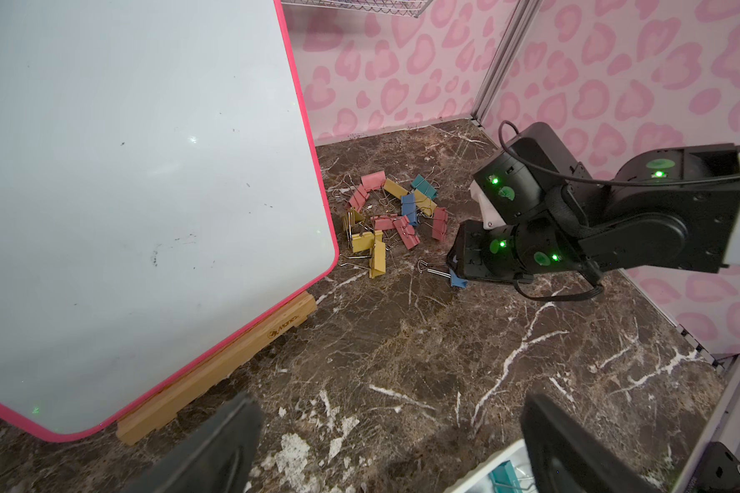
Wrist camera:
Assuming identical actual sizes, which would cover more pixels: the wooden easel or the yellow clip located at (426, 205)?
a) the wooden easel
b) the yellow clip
a) the wooden easel
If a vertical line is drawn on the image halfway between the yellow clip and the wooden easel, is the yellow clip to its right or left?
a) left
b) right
b) right
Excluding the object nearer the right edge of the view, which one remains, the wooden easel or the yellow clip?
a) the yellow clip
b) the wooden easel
b) the wooden easel
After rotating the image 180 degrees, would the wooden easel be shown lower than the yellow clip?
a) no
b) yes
a) no
